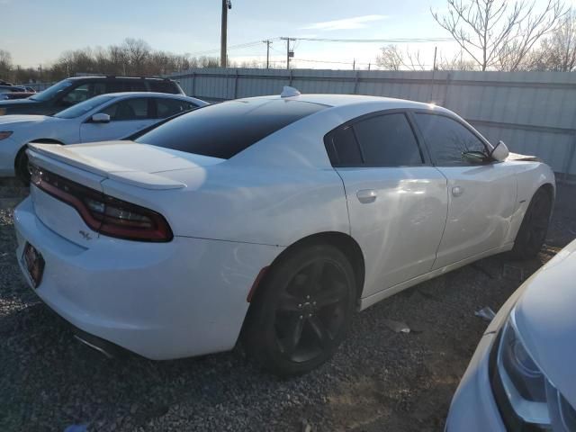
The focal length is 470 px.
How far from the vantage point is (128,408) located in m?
2.27

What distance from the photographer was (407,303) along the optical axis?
3.64m

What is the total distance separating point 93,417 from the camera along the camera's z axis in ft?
7.22

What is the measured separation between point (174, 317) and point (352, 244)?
1.11m

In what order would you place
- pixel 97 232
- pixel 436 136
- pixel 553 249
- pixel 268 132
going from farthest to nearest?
pixel 553 249, pixel 436 136, pixel 268 132, pixel 97 232

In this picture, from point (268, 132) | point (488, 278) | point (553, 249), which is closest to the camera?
point (268, 132)

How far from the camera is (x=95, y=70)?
59594 millimetres

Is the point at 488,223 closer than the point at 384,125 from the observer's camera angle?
No

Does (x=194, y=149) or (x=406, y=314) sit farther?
(x=406, y=314)

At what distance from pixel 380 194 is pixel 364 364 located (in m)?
1.02

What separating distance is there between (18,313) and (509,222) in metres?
3.85

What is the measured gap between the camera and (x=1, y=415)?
7.09ft

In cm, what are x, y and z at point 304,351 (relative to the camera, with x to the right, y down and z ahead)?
(9, 76, 261)

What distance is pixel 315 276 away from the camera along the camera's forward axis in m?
2.54

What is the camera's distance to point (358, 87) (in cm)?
1192

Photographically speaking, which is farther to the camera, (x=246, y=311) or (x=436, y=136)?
(x=436, y=136)

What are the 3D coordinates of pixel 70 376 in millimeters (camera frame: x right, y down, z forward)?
(-1143, 845, 2457)

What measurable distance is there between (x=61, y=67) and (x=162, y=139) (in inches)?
2649

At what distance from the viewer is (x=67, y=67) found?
2351 inches

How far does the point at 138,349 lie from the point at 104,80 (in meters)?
8.62

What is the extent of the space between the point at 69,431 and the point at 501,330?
188 centimetres

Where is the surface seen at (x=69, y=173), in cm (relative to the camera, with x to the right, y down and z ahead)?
(-106, -21, 227)

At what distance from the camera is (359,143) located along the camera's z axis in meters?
2.89
